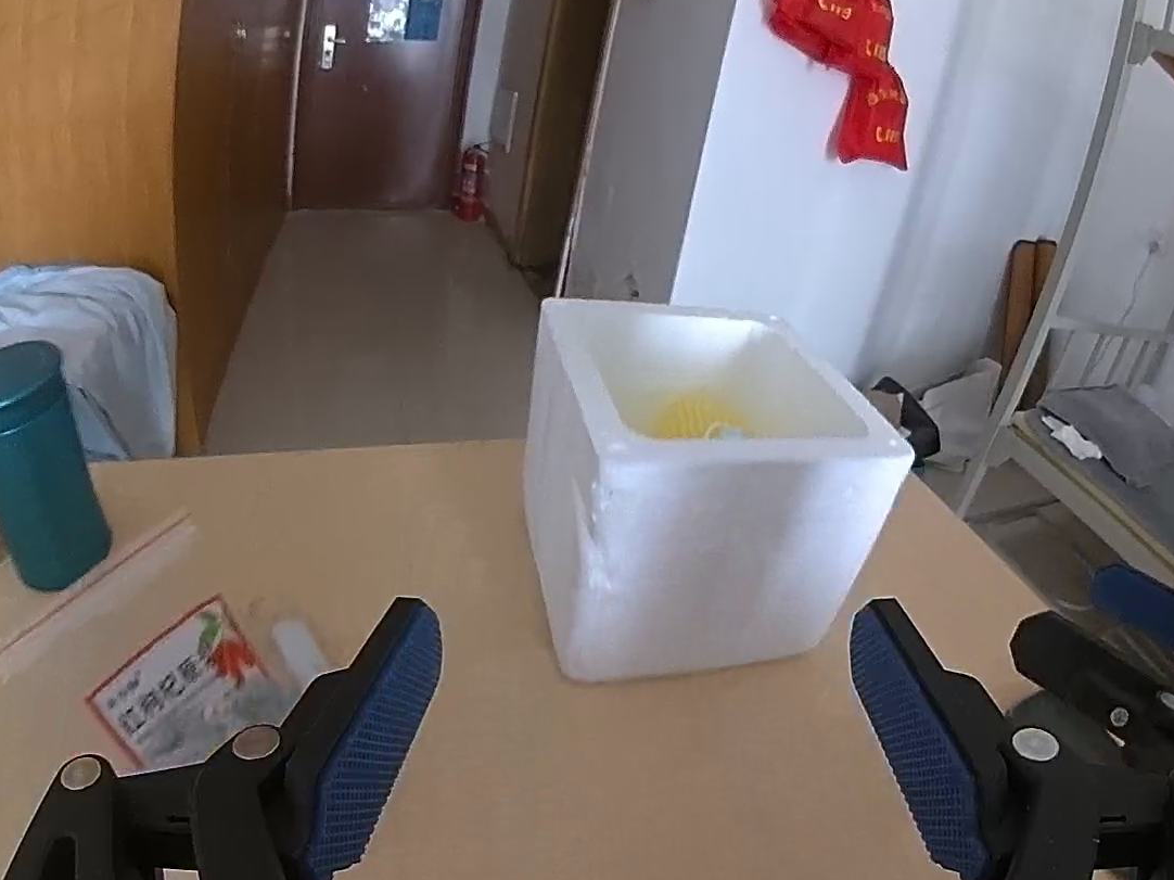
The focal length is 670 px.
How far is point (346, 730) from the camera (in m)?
0.080
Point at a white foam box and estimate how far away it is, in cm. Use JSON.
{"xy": [705, 499], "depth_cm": 30.1}
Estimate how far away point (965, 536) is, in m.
0.563
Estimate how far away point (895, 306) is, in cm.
205.6
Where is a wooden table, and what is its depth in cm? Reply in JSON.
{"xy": [640, 847], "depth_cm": 28.1}
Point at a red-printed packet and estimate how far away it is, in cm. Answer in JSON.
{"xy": [195, 684], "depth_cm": 27.3}
